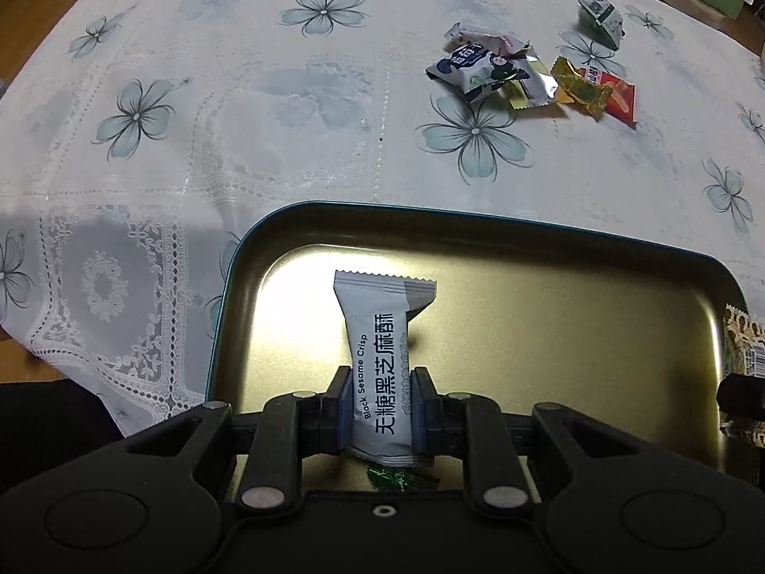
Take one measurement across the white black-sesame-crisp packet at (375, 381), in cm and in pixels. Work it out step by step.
Real size ≈ 6.9 cm
Opposite edges: (368, 459), (385, 275)
Apparent size = √((385 - 368)² + (459 - 275)²) = 185 px
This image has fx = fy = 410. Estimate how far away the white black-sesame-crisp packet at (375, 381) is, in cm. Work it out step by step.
Depth = focal length × real size / apparent size = 410 × 6.9 / 185 = 15.3 cm
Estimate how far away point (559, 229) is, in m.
0.194
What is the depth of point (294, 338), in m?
0.199
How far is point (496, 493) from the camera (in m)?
0.061
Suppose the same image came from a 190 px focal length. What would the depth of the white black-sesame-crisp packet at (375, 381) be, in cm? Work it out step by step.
Depth = focal length × real size / apparent size = 190 × 6.9 / 185 = 7.1 cm
